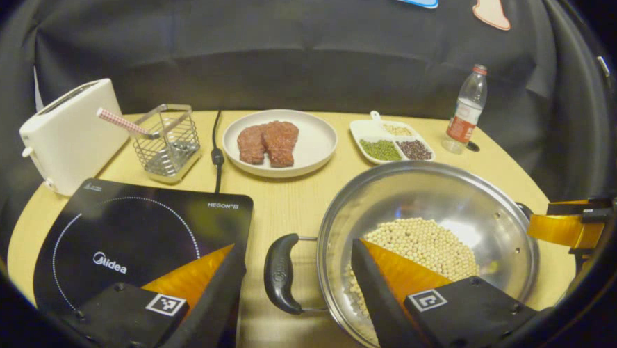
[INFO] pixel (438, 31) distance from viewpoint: 38.9 cm
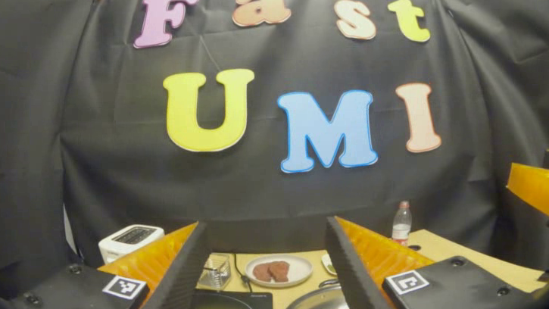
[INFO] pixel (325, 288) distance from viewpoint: 43.4 cm
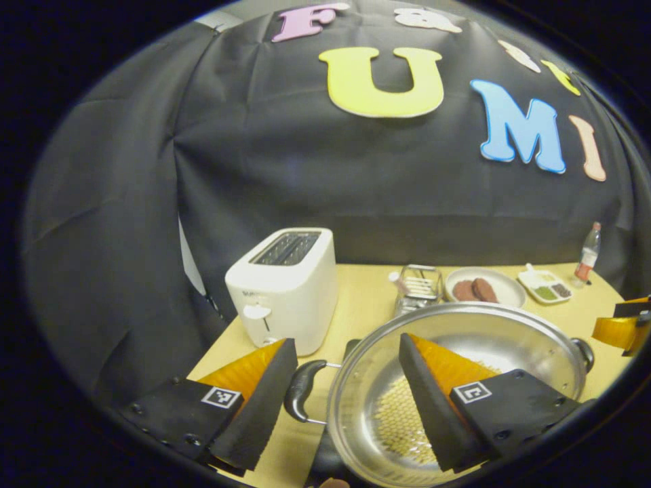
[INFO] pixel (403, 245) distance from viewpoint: 57.3 cm
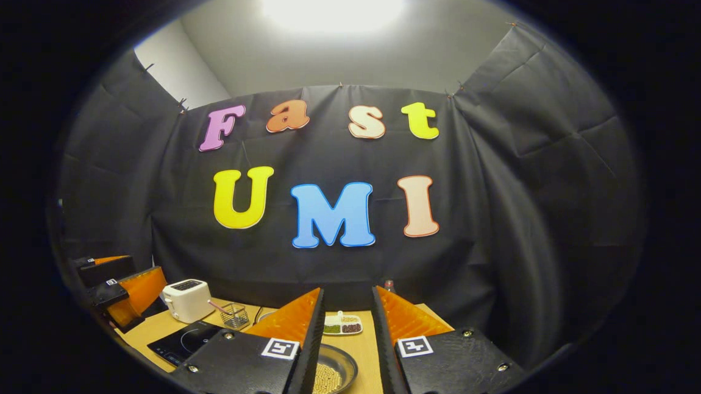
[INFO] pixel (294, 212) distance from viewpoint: 82.5 cm
